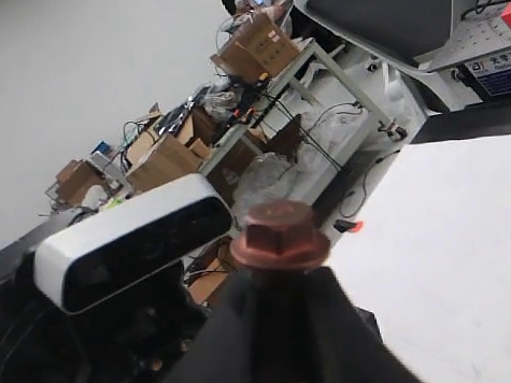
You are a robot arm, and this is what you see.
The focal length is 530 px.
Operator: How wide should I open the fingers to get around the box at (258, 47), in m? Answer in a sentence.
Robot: From the image, the width of the box at (258, 47) is estimated at 0.279 m.
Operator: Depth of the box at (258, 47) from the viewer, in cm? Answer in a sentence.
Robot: The z-distance from the camera to the box at (258, 47) is 215.4 cm.
